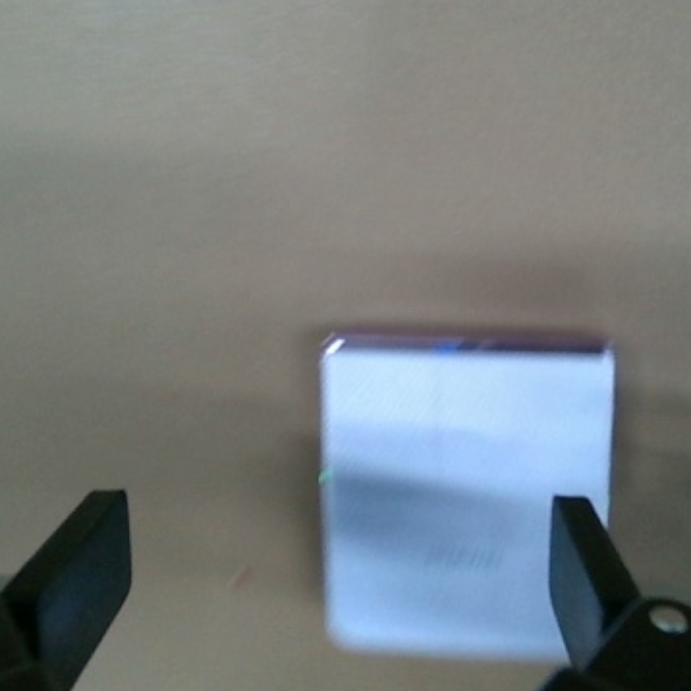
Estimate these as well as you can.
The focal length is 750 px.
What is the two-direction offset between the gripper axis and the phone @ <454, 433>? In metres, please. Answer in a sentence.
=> Centering the claw on the phone @ <454, 433> means moving it 0.026 m right and 0.008 m up.
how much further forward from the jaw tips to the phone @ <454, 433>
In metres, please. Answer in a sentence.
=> Counting only the direction the gripper points, the phone @ <454, 433> is ahead of the jaw tips by 0.029 m.
